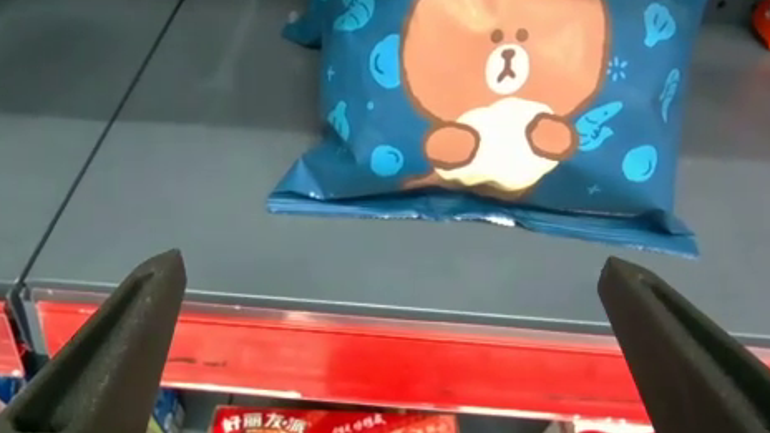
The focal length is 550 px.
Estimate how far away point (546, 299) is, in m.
0.25
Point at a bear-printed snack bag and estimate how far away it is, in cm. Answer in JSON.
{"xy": [501, 90], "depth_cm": 22.6}
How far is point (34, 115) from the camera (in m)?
0.33
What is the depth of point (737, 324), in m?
0.25
